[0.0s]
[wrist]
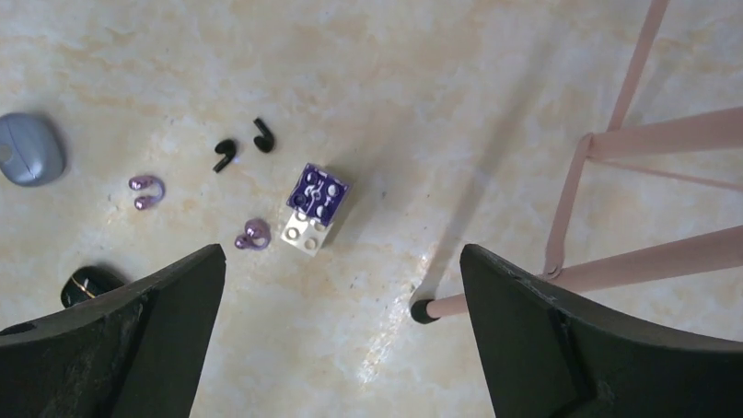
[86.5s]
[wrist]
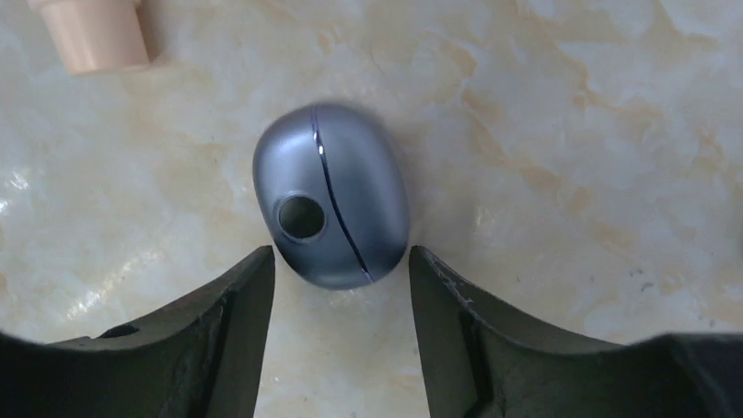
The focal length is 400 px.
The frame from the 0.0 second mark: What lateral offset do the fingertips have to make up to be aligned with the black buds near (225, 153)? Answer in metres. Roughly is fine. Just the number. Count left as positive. 0.10
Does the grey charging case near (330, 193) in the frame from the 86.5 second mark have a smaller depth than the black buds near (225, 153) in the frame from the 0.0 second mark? yes
